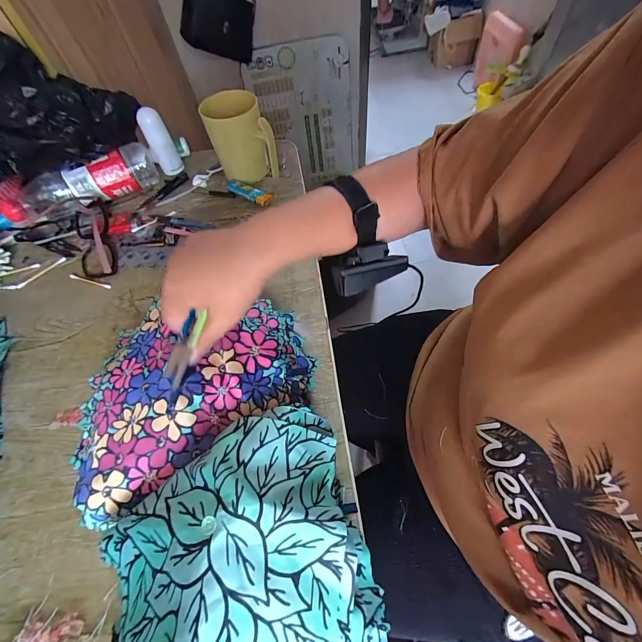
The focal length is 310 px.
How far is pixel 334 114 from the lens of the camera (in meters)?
1.300

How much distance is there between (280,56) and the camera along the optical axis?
1109mm

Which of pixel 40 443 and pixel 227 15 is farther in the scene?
pixel 227 15

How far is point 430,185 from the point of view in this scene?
0.270 m

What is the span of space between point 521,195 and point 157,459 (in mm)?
324

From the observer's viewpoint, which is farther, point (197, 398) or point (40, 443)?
point (40, 443)

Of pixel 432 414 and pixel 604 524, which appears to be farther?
pixel 432 414

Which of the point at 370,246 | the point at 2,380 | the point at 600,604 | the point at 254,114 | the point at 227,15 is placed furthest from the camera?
the point at 227,15

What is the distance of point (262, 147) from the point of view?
46.7 cm

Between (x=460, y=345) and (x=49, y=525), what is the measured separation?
40.6cm

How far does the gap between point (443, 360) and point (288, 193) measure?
359 mm

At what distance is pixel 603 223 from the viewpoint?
0.519 ft

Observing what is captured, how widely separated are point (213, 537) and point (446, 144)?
13.23 inches

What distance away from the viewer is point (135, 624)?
0.200 metres

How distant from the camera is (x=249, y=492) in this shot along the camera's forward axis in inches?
7.96

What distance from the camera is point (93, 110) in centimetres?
45.5

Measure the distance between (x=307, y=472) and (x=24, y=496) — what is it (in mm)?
285

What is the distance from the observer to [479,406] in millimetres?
225

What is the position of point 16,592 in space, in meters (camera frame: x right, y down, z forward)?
(-0.255, 0.227, 0.261)

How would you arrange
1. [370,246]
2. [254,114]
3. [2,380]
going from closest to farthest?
1. [370,246]
2. [2,380]
3. [254,114]

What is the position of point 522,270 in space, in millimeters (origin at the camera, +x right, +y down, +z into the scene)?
(126, -32, 196)

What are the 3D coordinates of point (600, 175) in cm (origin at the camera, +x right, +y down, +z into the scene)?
(14.2, -7.4, 15.8)

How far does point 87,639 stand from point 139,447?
152 mm
